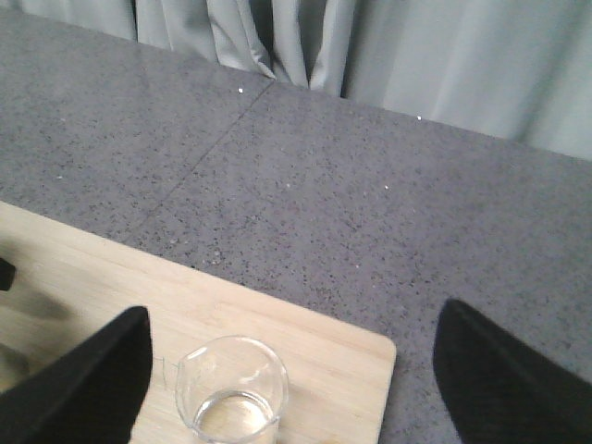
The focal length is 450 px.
* **the spot at pixel <339, 226> distance from lens:** 0.390 m.
* **camera-to-spot at pixel <290, 341> distance:** 0.282 m.
* **distance camera to the spot at pixel <330, 57>:** 0.523 m.
